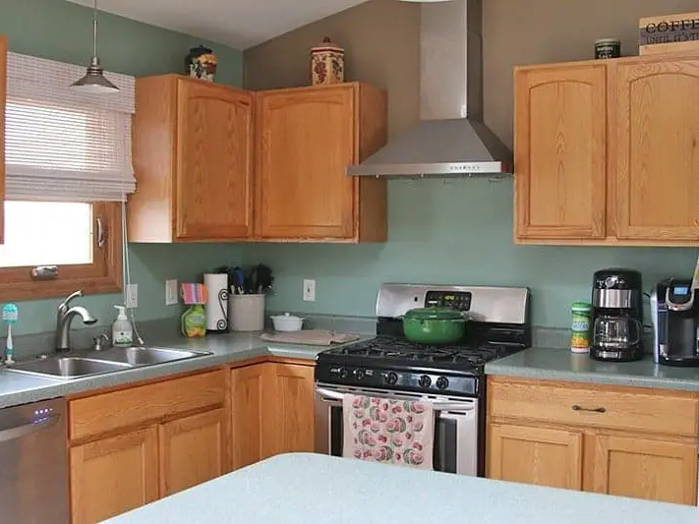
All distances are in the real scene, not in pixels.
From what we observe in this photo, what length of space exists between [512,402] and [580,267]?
0.81 metres

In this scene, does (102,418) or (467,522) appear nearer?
(467,522)

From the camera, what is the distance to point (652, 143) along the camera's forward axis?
3451mm

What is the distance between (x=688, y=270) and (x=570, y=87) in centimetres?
92

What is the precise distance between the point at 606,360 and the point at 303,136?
1.75m

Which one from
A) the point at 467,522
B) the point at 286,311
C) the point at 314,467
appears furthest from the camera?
the point at 286,311

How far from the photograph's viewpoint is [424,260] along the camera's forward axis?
14.1 feet

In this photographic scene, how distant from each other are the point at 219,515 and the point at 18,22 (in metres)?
2.60

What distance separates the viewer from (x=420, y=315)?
13.0 ft

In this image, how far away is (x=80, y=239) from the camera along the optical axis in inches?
153

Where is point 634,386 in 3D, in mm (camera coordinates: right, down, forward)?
(1040, 455, 3231)

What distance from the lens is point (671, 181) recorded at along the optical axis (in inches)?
135

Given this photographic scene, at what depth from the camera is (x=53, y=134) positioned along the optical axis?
3.65 m

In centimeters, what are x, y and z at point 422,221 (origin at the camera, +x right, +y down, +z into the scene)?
(35, -20, 430)

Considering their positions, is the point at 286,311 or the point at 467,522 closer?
the point at 467,522

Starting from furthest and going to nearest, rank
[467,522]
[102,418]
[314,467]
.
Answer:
[102,418]
[314,467]
[467,522]

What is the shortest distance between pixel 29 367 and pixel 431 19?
7.58ft

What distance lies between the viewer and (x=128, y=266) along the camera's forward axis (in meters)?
4.09

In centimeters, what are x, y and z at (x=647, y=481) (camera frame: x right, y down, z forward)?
(109, 80, 324)

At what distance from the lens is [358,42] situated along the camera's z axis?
4422 mm

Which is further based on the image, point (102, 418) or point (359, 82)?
point (359, 82)

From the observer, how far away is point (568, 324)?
3.97 m

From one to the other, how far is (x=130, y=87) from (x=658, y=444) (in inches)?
104
